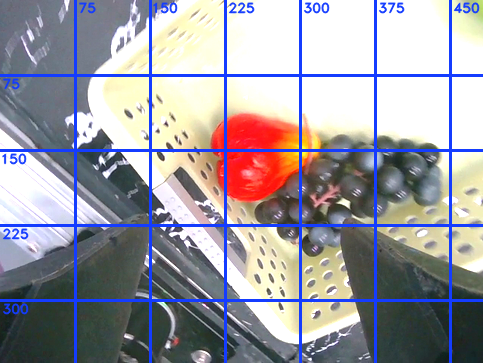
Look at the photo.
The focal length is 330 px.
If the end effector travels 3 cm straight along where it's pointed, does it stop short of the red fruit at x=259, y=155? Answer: yes
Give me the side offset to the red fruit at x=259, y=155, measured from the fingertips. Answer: About 0.9 cm right.
